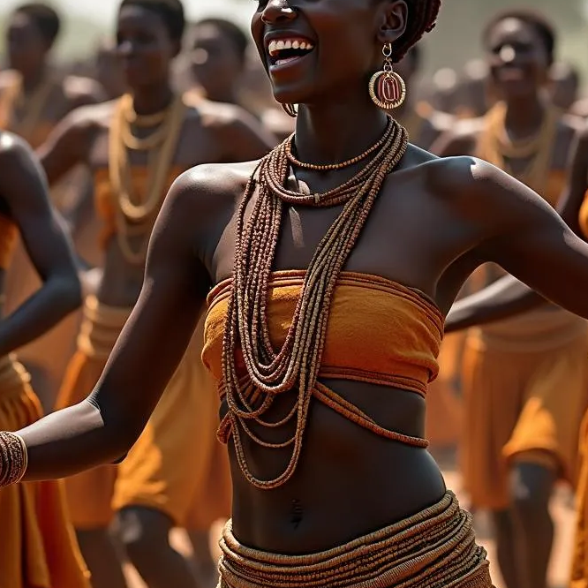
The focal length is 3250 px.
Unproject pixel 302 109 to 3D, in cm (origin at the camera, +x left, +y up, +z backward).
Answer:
(-2, 39, -685)

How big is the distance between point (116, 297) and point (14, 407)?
3.08 metres

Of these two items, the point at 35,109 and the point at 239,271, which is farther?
the point at 35,109

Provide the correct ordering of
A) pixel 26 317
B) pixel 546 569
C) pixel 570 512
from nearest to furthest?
pixel 26 317 → pixel 546 569 → pixel 570 512

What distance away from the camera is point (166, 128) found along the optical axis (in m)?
13.7

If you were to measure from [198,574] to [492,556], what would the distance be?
4.40 meters

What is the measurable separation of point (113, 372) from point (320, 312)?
0.74 meters

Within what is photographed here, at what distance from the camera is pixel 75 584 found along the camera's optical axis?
10.3 metres

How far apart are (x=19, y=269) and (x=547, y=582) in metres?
7.66

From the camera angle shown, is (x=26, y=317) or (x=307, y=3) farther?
(x=26, y=317)

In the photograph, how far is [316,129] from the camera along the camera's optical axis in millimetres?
6744

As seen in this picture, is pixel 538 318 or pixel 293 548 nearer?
pixel 293 548

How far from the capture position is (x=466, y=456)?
50.1 feet

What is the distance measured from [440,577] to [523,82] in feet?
33.6

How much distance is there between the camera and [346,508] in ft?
20.8

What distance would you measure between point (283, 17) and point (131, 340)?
34.8 inches

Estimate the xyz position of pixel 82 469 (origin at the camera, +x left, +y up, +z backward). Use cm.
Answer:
(44, -36, -676)

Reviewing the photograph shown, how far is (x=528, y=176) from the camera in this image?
16.0 meters

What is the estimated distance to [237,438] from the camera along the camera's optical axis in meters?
6.55

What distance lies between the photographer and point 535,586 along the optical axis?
13.3 m

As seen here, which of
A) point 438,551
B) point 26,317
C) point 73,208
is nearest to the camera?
point 438,551

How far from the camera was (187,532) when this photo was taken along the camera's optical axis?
14789mm

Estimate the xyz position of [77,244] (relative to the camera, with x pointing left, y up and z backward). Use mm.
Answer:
(1292, 297, -19393)
